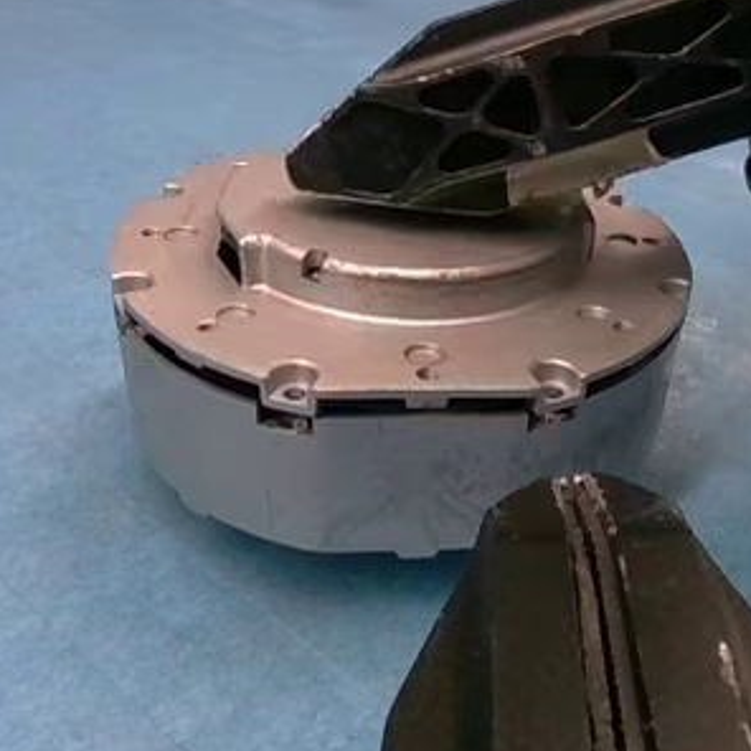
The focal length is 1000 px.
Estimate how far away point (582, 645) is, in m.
0.070
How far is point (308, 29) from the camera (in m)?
0.391
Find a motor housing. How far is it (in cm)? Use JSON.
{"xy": [394, 442], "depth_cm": 13.3}
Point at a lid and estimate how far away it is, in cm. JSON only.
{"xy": [404, 282], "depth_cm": 13.7}
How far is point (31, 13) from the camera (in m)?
0.383
